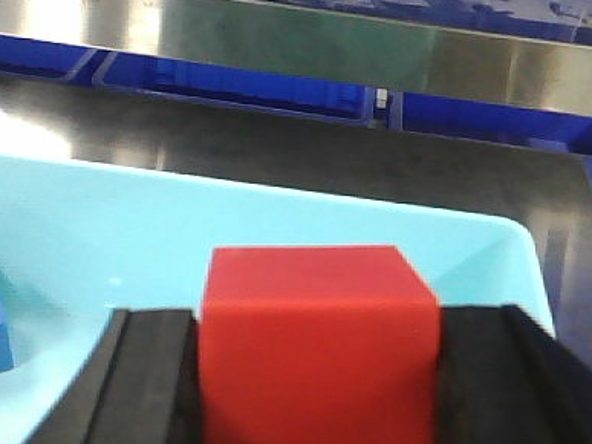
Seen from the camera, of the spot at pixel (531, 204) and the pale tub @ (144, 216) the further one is the spot at pixel (531, 204).
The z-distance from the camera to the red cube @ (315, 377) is 103 millimetres.
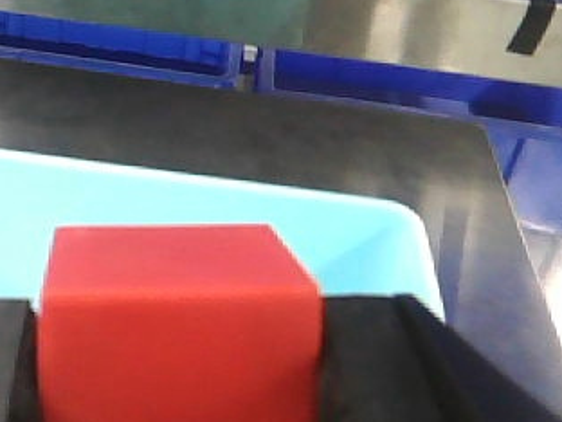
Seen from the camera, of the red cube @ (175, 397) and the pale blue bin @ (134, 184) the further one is the pale blue bin.
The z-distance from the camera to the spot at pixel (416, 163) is 585 millimetres.
